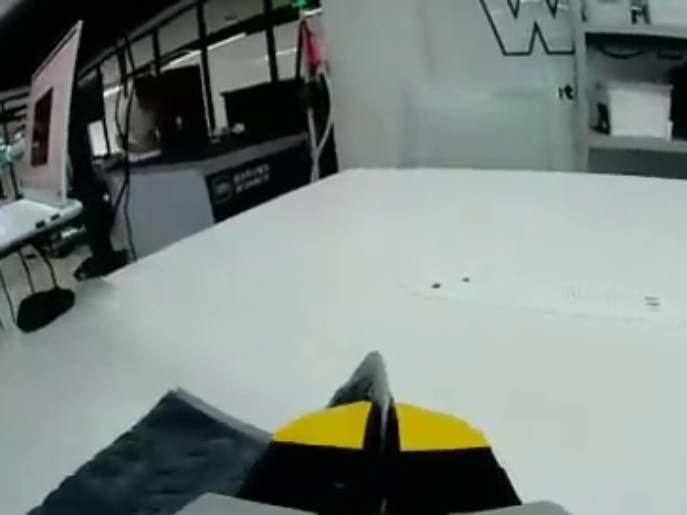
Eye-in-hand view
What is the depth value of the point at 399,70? 231 cm
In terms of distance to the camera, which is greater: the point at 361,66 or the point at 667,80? The point at 361,66
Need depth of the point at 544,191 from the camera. 67 cm
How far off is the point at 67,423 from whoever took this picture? 25 cm
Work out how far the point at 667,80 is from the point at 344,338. 243 cm
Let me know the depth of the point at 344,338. 34 cm
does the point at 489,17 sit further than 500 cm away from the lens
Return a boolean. False
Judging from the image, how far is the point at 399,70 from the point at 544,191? 196 cm
